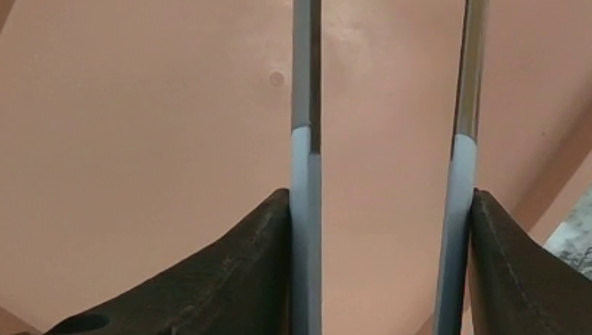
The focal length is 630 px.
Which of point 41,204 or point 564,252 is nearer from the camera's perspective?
point 564,252

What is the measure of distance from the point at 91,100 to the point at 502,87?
16.5cm

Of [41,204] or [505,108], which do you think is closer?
[505,108]

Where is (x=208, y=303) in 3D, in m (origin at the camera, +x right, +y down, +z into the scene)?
(-0.011, 0.017, 0.087)

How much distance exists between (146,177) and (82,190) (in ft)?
0.10

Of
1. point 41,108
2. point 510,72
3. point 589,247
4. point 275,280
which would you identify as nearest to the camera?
point 275,280

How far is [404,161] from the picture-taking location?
9.73 inches

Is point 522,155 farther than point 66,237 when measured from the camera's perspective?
No

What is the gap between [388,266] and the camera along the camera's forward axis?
10.34 inches

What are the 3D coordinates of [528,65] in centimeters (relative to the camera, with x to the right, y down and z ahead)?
(8.6, -3.8, 22.2)

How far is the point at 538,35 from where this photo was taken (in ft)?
0.71

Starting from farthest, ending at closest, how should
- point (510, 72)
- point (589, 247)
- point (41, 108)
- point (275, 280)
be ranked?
point (41, 108) → point (589, 247) → point (510, 72) → point (275, 280)

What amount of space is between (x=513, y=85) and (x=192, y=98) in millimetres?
127

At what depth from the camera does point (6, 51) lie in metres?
0.28

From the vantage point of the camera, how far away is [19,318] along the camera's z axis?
0.32 meters

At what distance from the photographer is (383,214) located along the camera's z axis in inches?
10.09

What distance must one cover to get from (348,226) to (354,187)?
17 millimetres

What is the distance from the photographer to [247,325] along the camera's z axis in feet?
0.32

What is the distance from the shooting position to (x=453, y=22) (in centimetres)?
22.5

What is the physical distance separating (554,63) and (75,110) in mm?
193

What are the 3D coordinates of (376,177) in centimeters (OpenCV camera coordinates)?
(3.3, 0.4, 25.2)

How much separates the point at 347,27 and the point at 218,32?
0.166ft

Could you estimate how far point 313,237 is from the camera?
0.13 metres
